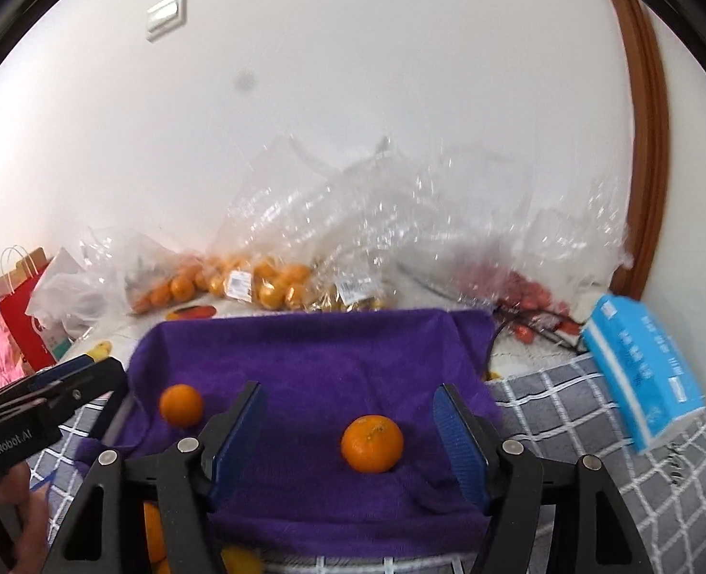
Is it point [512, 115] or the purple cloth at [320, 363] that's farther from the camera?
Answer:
point [512, 115]
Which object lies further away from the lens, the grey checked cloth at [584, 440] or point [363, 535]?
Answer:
grey checked cloth at [584, 440]
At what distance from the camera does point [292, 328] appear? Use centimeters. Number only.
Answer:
29.7
